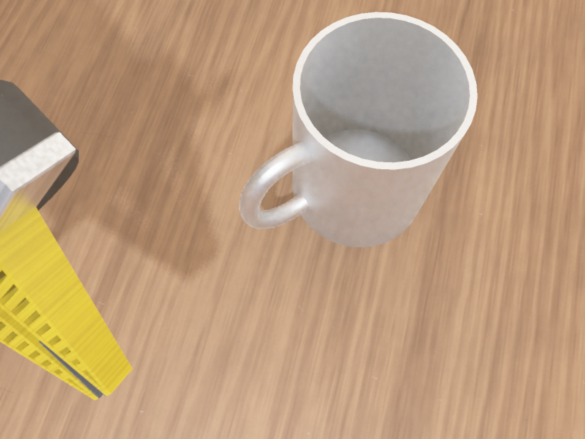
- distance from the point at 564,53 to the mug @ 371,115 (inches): 5.9
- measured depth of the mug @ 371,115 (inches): 12.7
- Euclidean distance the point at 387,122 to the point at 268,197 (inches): 3.3
